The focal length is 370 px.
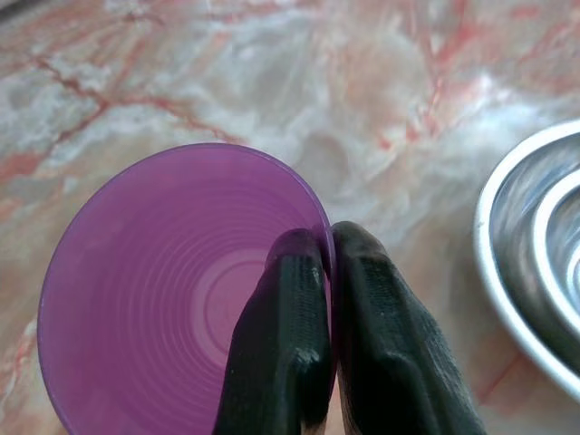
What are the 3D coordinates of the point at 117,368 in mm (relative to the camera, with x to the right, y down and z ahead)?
(-58, 50, 121)

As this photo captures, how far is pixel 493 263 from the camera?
0.183 metres

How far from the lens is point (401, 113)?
11.93 inches

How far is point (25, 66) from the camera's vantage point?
52.9 cm

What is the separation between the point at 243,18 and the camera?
17.69 inches

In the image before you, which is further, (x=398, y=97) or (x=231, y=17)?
(x=231, y=17)

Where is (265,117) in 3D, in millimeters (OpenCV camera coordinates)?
(-24, -92, 342)

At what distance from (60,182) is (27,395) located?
7.89 inches

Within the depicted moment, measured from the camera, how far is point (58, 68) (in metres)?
0.500

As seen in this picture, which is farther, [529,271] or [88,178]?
[88,178]

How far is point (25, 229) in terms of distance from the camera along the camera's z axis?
0.342 m

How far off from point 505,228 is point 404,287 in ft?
0.499

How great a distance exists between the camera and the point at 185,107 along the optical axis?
1.252ft

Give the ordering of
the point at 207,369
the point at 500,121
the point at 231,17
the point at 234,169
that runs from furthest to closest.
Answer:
the point at 231,17, the point at 500,121, the point at 207,369, the point at 234,169

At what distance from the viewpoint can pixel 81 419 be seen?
97 mm

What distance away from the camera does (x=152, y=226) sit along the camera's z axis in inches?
5.35

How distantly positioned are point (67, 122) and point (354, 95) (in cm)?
32.8

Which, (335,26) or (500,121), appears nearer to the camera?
(500,121)

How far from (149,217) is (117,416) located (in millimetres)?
64

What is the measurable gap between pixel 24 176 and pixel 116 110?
0.385ft

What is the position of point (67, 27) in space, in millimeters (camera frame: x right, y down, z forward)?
(-348, -293, 568)

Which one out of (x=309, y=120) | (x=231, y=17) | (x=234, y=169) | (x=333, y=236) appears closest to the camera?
(x=333, y=236)

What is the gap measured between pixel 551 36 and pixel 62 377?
0.398 m
